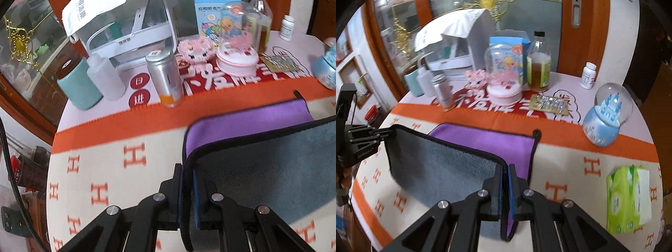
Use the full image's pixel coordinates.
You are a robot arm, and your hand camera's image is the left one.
Query: Tell me the width of the metal can at (166,77) in the real world. Use cm.
Result: 4.9 cm
Query: distance from camera to the white organiser at (127,27), in cm?
Result: 29.2 cm
Query: Depth of the pink dome toy at (236,51) from the viewer, in cm?
Result: 29.4 cm
